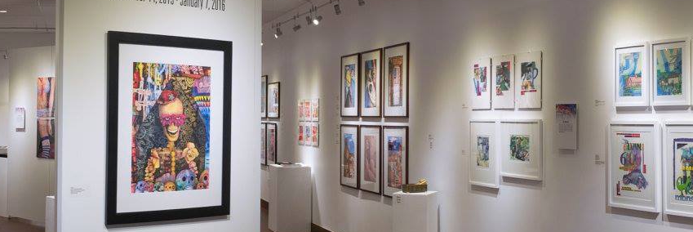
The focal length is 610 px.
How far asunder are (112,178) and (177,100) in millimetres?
539

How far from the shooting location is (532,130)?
5399 millimetres

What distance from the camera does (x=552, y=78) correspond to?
17.3ft

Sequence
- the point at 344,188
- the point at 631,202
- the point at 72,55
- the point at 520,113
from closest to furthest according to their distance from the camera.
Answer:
the point at 72,55 < the point at 631,202 < the point at 520,113 < the point at 344,188

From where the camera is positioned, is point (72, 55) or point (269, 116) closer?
point (72, 55)

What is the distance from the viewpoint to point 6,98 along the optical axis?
39.1 ft

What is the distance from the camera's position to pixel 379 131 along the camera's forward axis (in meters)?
7.40

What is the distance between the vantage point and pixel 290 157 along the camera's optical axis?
1043 centimetres

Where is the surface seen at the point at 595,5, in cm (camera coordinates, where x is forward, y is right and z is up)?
(494, 169, 78)

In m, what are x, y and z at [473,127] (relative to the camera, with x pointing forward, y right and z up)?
(5.97, 1.07, -0.11)

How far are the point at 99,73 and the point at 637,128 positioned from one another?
3549 millimetres

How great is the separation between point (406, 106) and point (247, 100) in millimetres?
3601

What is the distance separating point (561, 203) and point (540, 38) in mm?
1290

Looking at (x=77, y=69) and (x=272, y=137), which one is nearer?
(x=77, y=69)

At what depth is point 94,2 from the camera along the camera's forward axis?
9.33 feet

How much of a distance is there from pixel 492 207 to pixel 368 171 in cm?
209

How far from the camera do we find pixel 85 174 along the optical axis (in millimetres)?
2826

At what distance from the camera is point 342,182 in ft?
27.3

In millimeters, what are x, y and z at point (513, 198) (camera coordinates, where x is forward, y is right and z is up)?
(5581, 1319, -693)

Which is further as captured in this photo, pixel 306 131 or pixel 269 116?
pixel 269 116

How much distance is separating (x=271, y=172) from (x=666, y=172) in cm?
563

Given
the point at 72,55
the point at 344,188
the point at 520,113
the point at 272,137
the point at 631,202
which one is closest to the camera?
the point at 72,55

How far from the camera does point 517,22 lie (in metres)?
5.56
